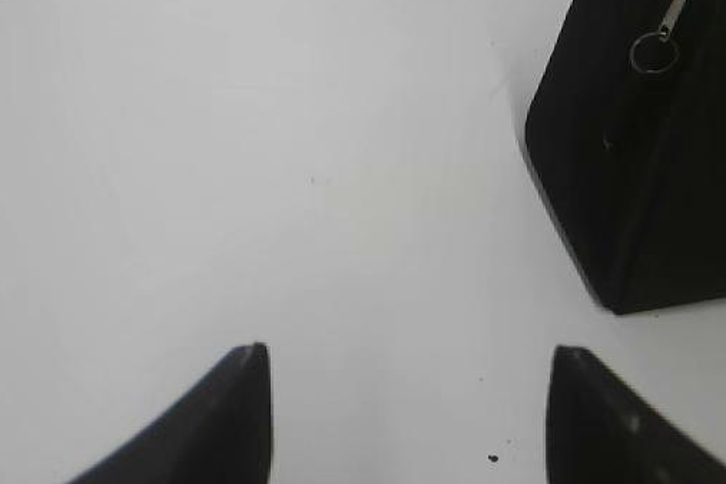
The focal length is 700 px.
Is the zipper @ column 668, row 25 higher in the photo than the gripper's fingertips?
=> Yes.
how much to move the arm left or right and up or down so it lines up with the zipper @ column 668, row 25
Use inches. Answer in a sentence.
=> Move 5.0 inches to the right and 1.4 inches up to align with the zipper @ column 668, row 25.
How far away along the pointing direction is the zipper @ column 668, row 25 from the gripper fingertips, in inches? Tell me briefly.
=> 9.9 inches or so.
